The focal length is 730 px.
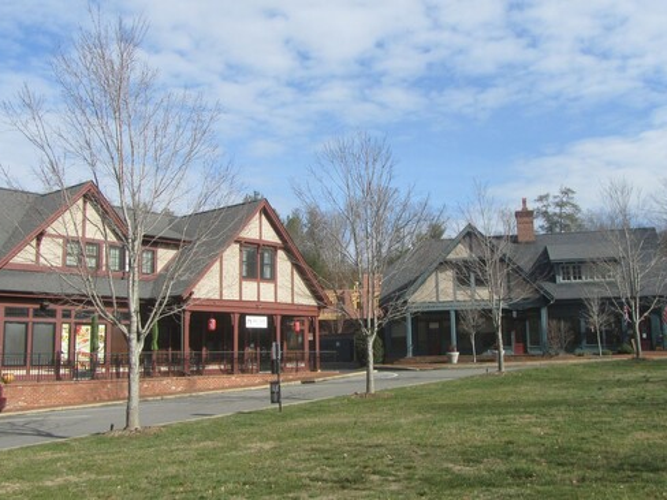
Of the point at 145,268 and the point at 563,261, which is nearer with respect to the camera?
the point at 145,268

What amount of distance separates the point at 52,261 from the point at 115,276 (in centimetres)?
278

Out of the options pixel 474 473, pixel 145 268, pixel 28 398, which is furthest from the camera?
pixel 145 268

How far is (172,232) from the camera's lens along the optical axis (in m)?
32.3

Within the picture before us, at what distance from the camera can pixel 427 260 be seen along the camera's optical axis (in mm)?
45145

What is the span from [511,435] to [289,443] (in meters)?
3.70

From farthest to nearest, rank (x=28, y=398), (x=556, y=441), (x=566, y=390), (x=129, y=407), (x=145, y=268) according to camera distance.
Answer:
(x=145, y=268), (x=28, y=398), (x=566, y=390), (x=129, y=407), (x=556, y=441)

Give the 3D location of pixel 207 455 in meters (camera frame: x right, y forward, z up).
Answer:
(-2.01, 11.57, -3.27)

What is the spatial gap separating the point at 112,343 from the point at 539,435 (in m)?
22.9

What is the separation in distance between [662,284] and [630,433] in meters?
32.2

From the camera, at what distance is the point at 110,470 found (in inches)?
418

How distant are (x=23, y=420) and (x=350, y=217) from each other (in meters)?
11.3

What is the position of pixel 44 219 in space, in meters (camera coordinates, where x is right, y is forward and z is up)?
(-10.94, 27.52, 1.16)

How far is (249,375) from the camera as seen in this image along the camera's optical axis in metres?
32.1

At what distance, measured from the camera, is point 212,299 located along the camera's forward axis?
3173cm

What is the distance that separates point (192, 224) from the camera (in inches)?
1337

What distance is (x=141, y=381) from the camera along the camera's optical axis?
27701 mm

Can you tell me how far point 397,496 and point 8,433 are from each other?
43.1ft

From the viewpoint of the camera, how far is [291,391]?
26.2 m

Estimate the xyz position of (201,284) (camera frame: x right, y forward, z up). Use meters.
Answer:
(-5.71, 31.43, -1.51)

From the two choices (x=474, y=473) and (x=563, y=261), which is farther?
(x=563, y=261)

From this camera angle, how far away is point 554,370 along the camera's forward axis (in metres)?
26.7

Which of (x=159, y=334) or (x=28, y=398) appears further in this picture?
(x=159, y=334)
